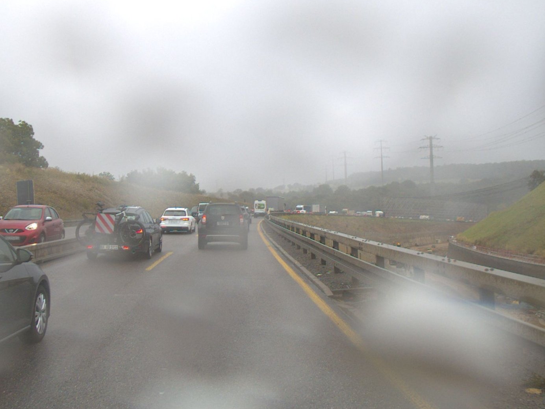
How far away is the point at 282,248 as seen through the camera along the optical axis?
22.1m

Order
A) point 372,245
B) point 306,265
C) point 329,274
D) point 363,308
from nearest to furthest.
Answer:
point 363,308
point 372,245
point 329,274
point 306,265

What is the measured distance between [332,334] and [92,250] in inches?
399

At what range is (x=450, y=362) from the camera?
598cm

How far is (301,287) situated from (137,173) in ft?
21.1

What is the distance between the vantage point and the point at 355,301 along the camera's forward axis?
10.9m

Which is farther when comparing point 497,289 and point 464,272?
point 464,272

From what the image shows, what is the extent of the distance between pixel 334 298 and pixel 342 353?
160 inches

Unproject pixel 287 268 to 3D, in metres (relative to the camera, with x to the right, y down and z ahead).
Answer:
(0.36, 1.50, 15.52)

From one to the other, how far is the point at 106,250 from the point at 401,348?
1117cm

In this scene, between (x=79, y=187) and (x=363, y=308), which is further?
(x=79, y=187)

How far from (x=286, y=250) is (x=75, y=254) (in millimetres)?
7399

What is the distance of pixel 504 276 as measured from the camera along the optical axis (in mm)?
5472

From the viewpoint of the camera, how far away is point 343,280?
40.5ft

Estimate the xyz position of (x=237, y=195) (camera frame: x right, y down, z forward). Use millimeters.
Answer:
(-1210, -296, 22058)

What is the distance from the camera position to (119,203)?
648 inches

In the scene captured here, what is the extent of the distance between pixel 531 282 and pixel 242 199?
685 inches

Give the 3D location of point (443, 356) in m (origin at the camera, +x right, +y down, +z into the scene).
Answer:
(1.65, 1.40, 6.25)

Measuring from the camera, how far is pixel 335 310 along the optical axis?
949 centimetres

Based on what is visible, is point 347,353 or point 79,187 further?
point 79,187

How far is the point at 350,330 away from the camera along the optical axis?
786 cm

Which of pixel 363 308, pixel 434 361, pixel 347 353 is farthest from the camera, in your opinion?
pixel 363 308

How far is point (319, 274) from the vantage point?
45.5ft
